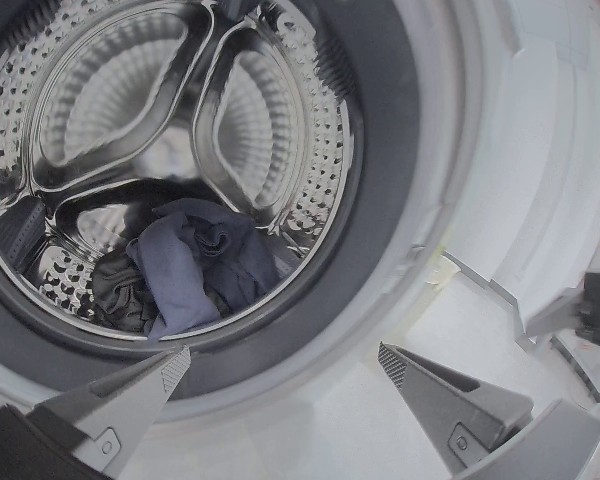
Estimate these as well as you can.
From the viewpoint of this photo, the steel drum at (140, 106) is 19.2 centimeters away.
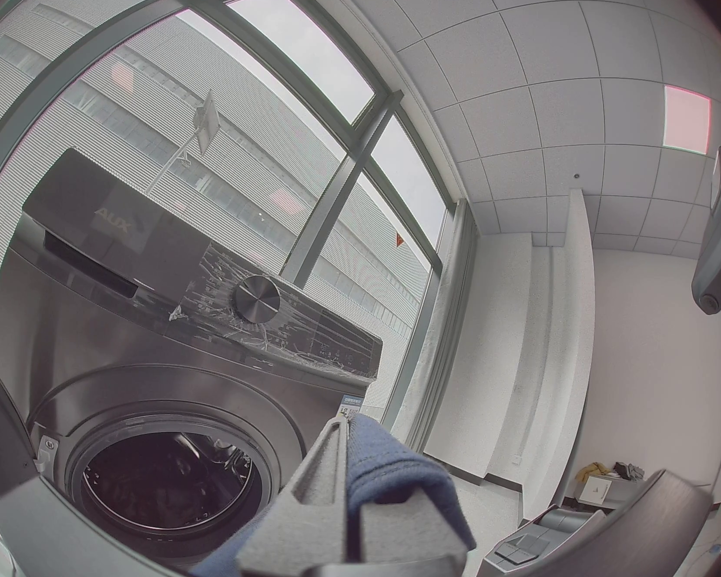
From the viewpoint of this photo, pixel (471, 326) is 244.3 centimeters away.
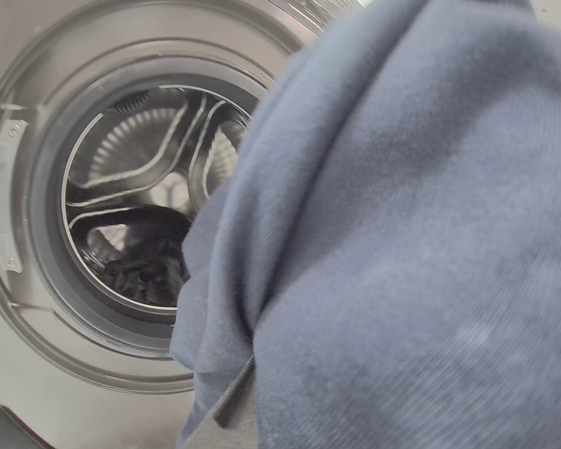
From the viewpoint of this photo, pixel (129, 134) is 35.4 centimeters away.
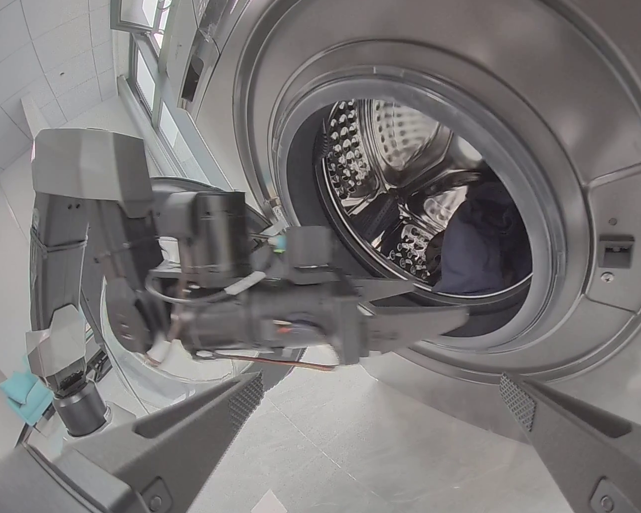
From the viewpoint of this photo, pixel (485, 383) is 27.6 centimeters away.
